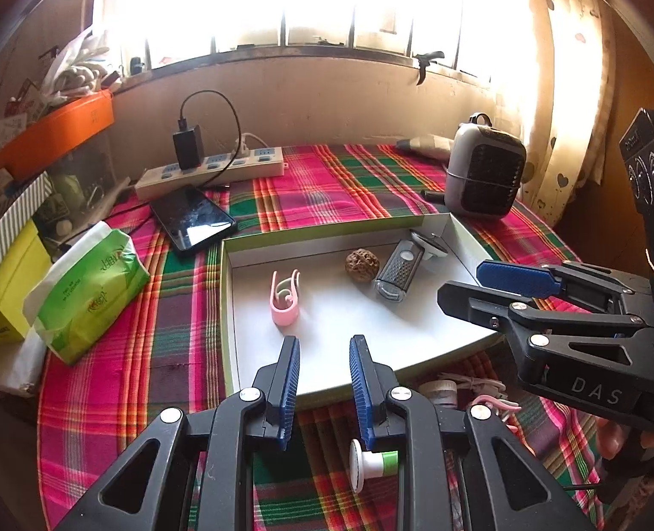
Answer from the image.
The depth of the black perforated case at pixel column 399, row 270 is twenty-two centimetres.
Of the power strip at pixel column 213, row 170 and the walnut at pixel column 361, row 263, the camera is closer to the walnut.
Between the phone at pixel column 194, row 219 and the white tray at pixel column 234, row 311, the one closer to the camera is the white tray.
Ranking pixel column 326, row 491 and pixel column 215, row 257 by depth, the farther comes out as pixel column 215, row 257.
From the lens, pixel column 117, row 284 is about eighteen centimetres away.
Out of pixel column 376, row 472 and the pink clip at pixel column 284, row 300, closest to the camera is pixel column 376, row 472.
Measured point to point, the power strip at pixel column 213, row 170 and the white tray at pixel column 234, row 311 are twenty-six centimetres apart.
